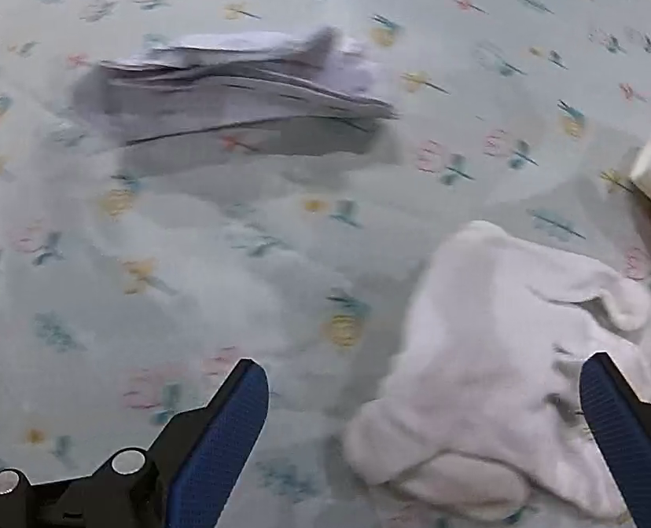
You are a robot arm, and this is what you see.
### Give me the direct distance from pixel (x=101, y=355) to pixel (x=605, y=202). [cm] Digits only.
20.8

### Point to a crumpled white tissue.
(x=498, y=371)

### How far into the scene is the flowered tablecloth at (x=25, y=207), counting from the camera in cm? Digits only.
17.5

